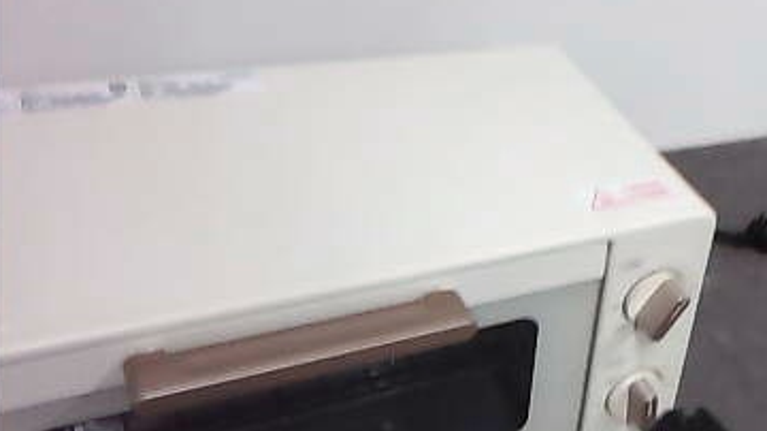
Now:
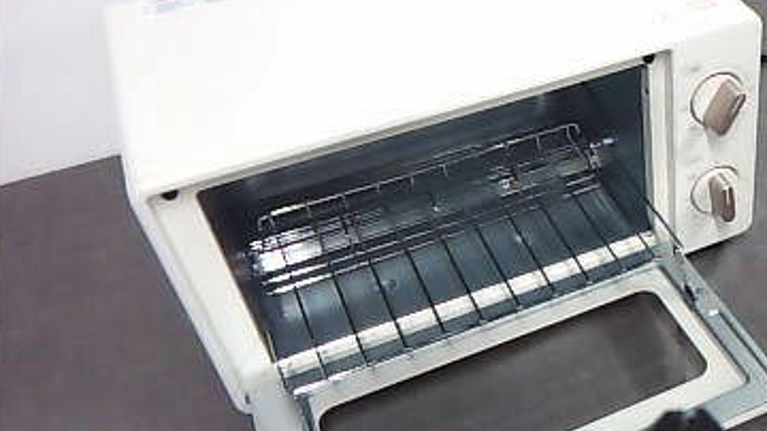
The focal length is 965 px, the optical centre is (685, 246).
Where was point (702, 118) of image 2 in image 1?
[633, 318]
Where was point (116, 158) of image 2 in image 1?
out of view
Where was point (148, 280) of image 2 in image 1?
out of view
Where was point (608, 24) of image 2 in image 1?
[538, 203]
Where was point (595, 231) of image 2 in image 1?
[482, 428]
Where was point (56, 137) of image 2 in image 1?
out of view
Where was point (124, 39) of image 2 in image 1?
out of view
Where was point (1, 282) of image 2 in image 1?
out of view
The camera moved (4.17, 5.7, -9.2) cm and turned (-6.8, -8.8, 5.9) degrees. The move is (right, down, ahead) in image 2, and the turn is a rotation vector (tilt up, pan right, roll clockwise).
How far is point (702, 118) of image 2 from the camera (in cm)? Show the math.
In image 1: (633, 318)
Lens distortion: small
Corrected for the turn = (633, 318) rotated by (6.8, 8.8, -5.9) degrees = (783, 201)
Shift in y = 201 − 118 = 83 px
Pixels from centre = 201 − 246 = -45 px
Depth = (focal length × move down − pixels from centre × move ahead) / shift = (965 × 5.7 − (-45) × (-9.2)) / 83 = (5500.5 − 414) / 83 = 5086.5 / 83 = 61.3 cm
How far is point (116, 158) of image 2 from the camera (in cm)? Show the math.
In image 1: out of view, so can't triangulate
Depth by eye ≈ 83.3 cm
